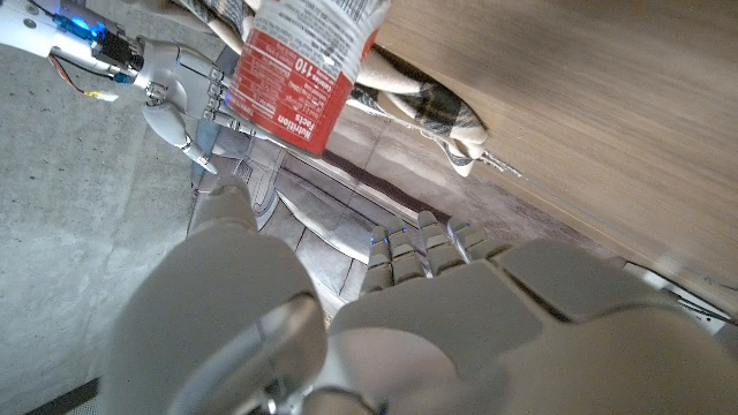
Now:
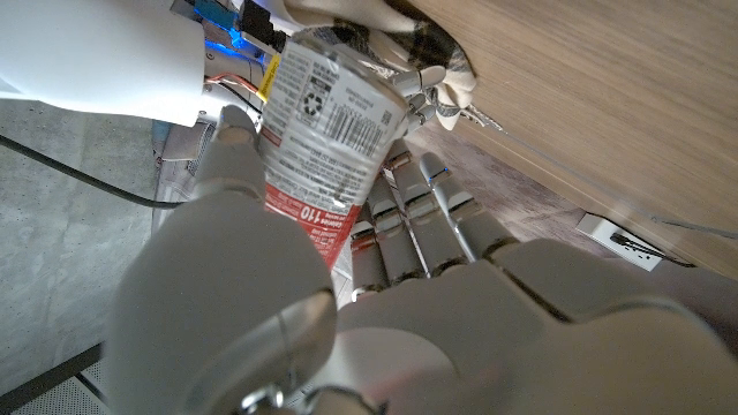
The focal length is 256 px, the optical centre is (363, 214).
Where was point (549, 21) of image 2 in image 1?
[549, 92]
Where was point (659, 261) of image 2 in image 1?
[722, 325]
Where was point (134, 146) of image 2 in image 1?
[175, 179]
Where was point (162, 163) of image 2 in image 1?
[198, 194]
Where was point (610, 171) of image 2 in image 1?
[645, 227]
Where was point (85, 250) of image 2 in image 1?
[125, 272]
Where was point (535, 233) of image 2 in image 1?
hidden
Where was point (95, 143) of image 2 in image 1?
[142, 177]
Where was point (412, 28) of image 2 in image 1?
[417, 89]
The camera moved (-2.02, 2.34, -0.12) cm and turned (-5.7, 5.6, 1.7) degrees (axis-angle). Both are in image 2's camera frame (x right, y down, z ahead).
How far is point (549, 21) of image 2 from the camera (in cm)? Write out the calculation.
Same point in image 1: (549, 92)
Lens distortion: small, but non-square pixels can throw off triangulation
Estimated depth ≈ 15.9 cm
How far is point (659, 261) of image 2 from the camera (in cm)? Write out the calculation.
Same point in image 1: (722, 325)
Lens distortion: small, but non-square pixels can throw off triangulation
Estimated depth ≈ 55.4 cm
